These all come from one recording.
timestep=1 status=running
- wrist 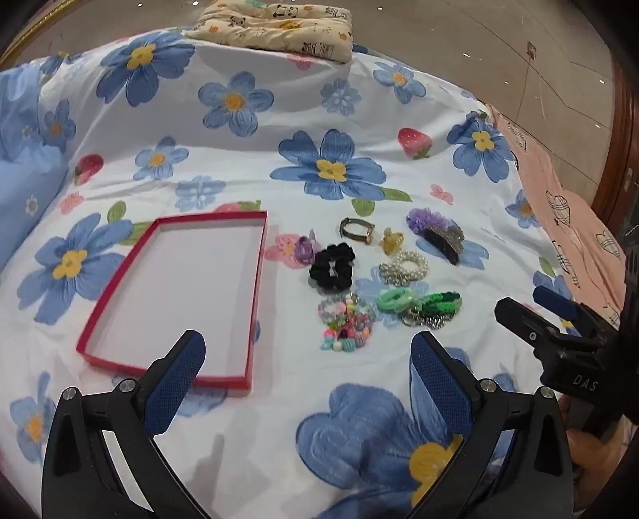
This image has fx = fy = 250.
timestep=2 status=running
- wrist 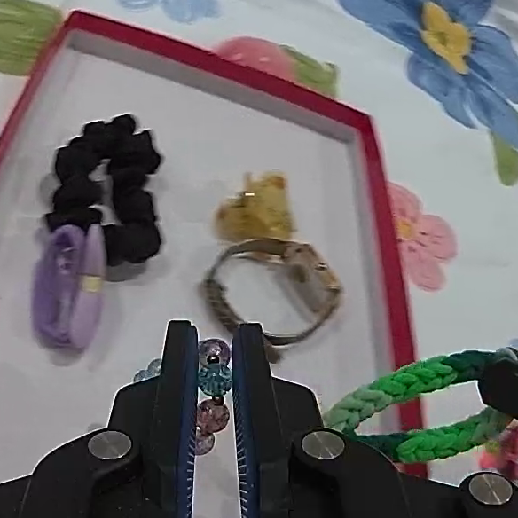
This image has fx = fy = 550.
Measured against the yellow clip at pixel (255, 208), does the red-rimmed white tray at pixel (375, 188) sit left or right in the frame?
Right
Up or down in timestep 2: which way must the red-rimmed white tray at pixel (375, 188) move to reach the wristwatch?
Down
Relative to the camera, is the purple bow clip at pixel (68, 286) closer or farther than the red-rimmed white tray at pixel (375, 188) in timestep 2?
Closer
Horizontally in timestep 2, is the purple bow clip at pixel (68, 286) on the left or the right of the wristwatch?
Left
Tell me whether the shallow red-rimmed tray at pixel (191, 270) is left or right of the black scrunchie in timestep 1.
Left
